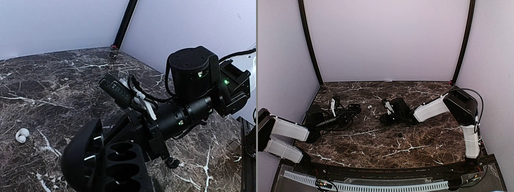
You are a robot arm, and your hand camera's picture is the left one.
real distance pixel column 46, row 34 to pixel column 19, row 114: 14 inches
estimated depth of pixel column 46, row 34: 22 inches
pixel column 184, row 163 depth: 14 inches
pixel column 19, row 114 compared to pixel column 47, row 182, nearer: pixel column 47, row 182
